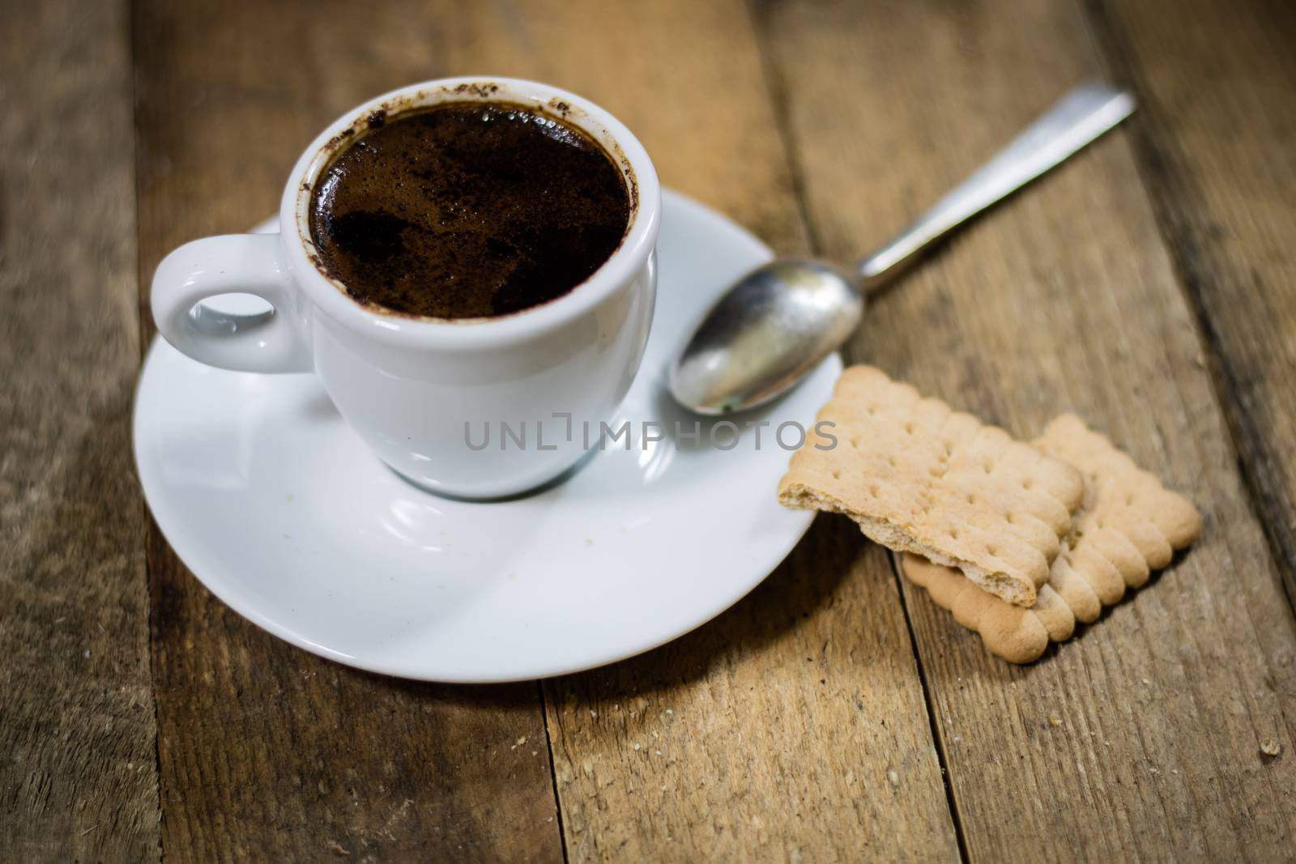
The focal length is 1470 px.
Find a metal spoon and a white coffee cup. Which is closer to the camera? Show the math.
Metal spoon: at (836, 297), depth: about 28.6 cm
White coffee cup: at (432, 356), depth: about 22.4 cm
Comparison: 22.4 < 28.6
Closer: white coffee cup
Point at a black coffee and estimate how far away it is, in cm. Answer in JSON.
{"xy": [468, 211], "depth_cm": 24.3}
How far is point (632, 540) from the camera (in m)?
0.25
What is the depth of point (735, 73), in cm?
34.9
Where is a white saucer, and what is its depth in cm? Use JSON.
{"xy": [472, 556], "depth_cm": 25.1}
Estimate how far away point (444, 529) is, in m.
0.26
